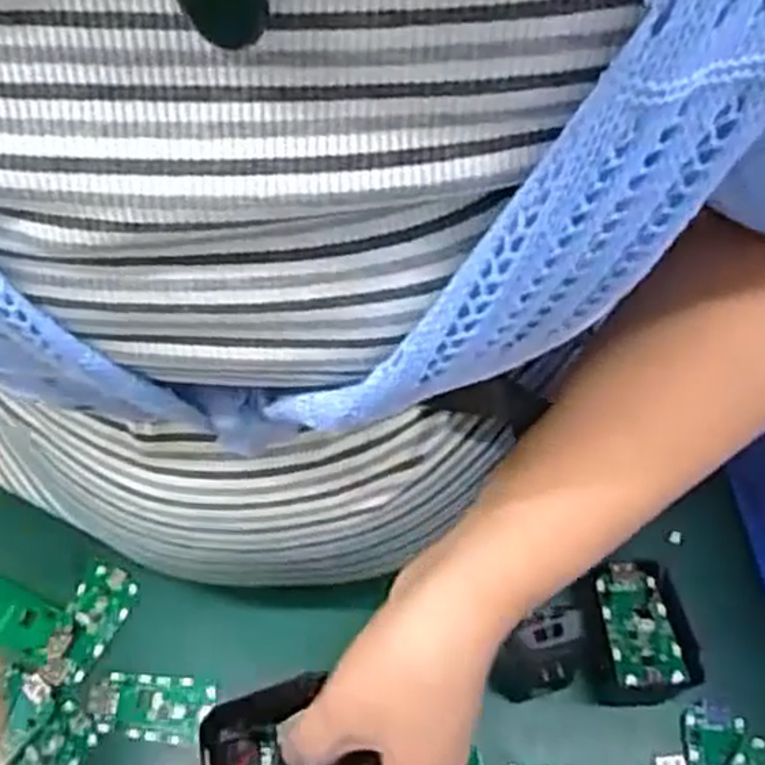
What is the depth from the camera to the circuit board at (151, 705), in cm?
45.9
